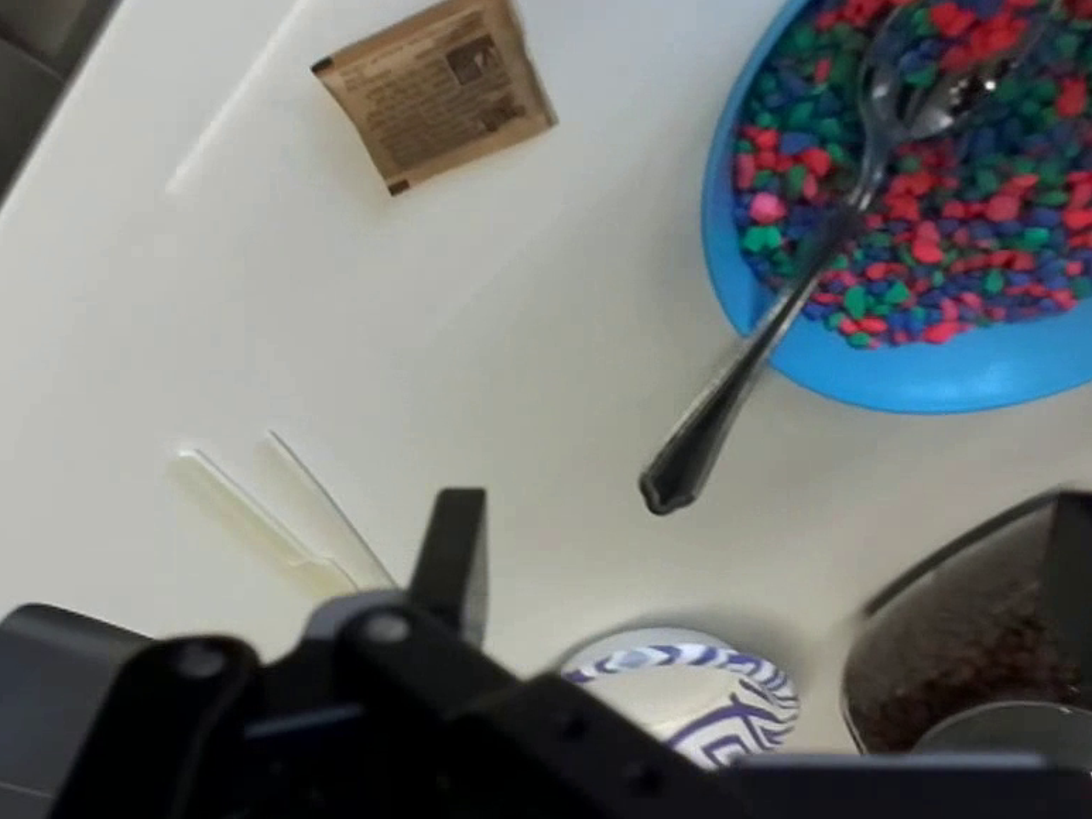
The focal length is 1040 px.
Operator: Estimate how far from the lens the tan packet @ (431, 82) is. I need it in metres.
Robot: 0.307
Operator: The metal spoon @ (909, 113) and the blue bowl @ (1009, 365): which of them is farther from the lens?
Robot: blue bowl
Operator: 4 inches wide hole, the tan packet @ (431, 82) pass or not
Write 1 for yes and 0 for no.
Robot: 1
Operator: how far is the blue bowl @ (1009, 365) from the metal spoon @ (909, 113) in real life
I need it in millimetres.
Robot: 98
